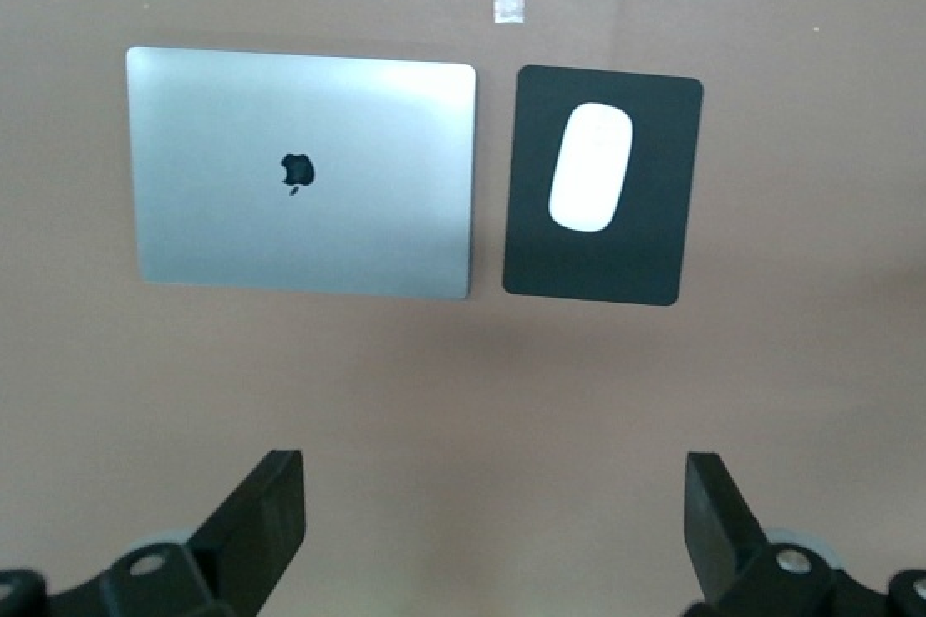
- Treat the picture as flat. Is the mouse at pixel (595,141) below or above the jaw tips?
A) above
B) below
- A
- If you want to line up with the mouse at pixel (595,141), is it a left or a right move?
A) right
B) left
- A
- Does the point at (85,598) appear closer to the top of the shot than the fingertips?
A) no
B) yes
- A
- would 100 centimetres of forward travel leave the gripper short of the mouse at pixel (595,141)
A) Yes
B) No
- B
